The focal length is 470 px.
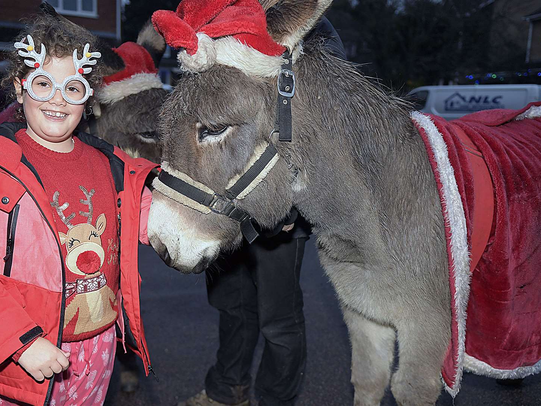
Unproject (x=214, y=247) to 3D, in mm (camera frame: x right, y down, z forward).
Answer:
(-234, 187, 1969)

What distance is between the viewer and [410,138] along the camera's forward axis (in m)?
2.12

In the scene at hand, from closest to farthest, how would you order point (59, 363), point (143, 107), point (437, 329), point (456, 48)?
point (59, 363), point (437, 329), point (143, 107), point (456, 48)

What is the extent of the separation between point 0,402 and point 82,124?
1.79 m

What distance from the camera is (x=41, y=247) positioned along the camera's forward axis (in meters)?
1.81

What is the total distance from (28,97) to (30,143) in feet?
0.61

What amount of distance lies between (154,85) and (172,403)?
85.6 inches

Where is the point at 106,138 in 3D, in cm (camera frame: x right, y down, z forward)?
(-110, -43, 314)

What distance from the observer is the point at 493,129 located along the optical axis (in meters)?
2.52

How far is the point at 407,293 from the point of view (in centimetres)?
201

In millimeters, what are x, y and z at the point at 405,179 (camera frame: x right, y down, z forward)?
(587, -101, 2038)

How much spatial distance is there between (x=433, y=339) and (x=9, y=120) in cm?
258

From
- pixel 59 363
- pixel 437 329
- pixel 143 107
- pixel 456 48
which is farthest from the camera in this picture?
pixel 456 48

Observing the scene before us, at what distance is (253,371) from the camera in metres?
3.57

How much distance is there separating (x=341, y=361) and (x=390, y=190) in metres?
2.15

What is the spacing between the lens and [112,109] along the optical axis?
3109 mm

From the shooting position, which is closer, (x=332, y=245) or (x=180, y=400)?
(x=332, y=245)

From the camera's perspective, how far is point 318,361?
373 centimetres

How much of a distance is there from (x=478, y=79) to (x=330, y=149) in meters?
26.1

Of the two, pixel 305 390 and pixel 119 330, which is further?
pixel 305 390

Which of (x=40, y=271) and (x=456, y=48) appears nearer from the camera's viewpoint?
(x=40, y=271)

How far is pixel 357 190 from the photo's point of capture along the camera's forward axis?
1984 mm

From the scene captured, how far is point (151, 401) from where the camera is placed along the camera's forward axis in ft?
10.4
